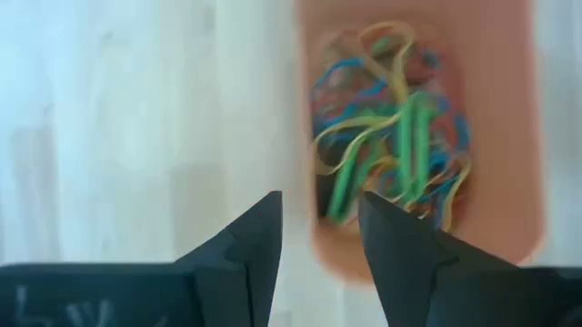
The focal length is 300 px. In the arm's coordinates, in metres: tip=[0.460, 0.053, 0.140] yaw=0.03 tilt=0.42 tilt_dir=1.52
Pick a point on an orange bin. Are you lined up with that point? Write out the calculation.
Orange bin: at (479, 28)
Spot straight below the gripper: (296, 194)
Offset right in the picture ≈ 0.123 m
Offset up in the picture ≈ 0.116 m
Picture right, in the arm's axes = (cos(yaw), sin(yaw)) = (cos(0.03), sin(0.03)) = (1.000, 0.030)
Picture up, in the arm's axes = (-sin(yaw), cos(yaw)) = (-0.030, 1.000)
Move = offset right × picture right + offset up × picture up = 0.123 × (1.000, 0.030) + 0.116 × (-0.030, 1.000) = (0.120, 0.120) m
Target = tip + move = (0.460, 0.053) + (0.120, 0.120) = (0.580, 0.173) m
Length of the move = √(0.120² + 0.120²) = 0.170 m
Lined up (within 0.02 m)? 0.170 ≥ 0.02, so no
